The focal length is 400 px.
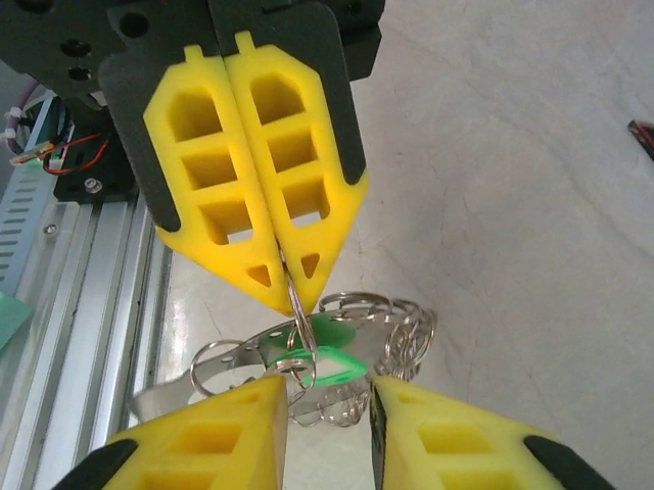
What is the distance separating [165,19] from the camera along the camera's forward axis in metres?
0.09

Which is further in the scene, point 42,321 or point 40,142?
point 40,142

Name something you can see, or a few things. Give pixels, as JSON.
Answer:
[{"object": "keyring", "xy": [296, 302]}]

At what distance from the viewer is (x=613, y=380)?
0.27m

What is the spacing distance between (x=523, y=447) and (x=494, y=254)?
11.04 inches

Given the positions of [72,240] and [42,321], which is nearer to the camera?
[42,321]

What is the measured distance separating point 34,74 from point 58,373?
0.802ft

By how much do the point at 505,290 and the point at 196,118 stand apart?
0.28 metres

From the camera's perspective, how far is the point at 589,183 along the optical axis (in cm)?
35.7

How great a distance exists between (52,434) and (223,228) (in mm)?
246

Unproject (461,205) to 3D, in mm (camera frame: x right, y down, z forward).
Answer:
(120, -35, 345)

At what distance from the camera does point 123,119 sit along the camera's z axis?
87 millimetres

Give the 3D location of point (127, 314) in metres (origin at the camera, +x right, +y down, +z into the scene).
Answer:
(-0.145, 0.051, 0.296)

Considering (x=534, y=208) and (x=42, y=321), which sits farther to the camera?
(x=534, y=208)

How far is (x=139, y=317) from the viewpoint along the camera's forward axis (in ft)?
0.97

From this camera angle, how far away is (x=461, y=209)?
342 millimetres

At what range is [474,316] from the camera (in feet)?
0.96

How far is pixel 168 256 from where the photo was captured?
324 mm
